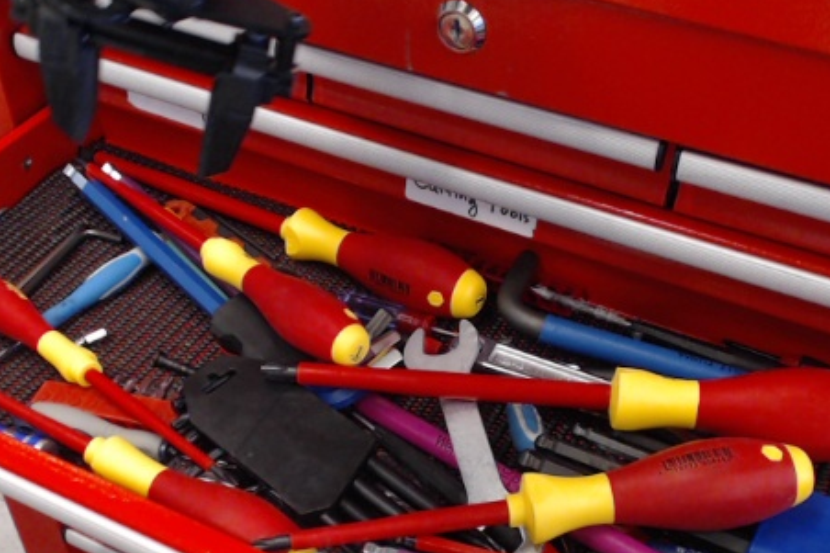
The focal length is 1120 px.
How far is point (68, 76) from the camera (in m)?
0.401
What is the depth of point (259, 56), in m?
0.396
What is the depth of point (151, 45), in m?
0.395
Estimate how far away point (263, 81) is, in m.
0.404
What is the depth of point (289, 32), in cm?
38.9
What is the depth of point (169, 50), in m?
0.397
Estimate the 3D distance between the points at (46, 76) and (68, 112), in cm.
2.2
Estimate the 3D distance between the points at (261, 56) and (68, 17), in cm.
6.7
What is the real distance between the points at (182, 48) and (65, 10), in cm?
4.1
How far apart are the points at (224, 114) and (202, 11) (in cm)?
3.7
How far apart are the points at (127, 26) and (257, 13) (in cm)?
4.7
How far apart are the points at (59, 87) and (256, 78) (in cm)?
7.2
